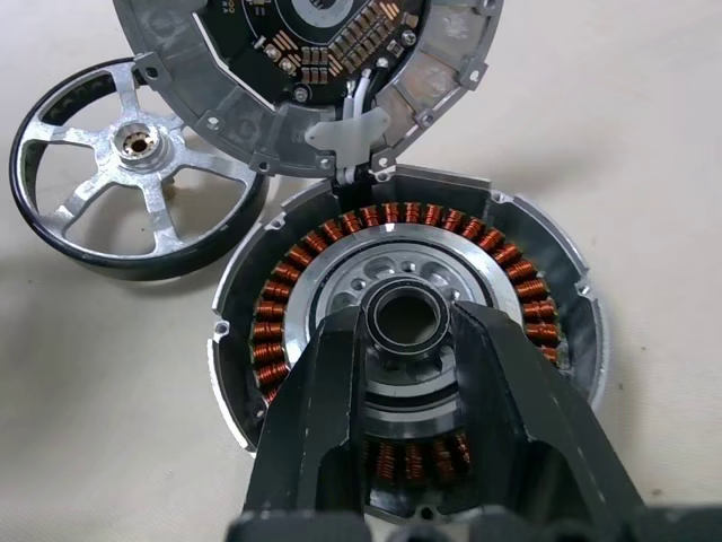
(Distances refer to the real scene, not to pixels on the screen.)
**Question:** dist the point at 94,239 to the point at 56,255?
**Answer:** 1.6 cm.

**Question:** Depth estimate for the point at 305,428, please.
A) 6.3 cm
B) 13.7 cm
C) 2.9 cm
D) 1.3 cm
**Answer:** A

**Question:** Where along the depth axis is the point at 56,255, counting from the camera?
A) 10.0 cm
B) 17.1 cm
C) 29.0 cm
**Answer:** B

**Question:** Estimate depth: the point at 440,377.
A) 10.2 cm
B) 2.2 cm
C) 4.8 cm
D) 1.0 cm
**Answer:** A

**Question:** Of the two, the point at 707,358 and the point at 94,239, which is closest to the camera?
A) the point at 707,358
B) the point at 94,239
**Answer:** A

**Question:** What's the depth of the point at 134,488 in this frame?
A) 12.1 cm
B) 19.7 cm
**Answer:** A

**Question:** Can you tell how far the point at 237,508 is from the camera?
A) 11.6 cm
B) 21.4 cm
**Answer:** A

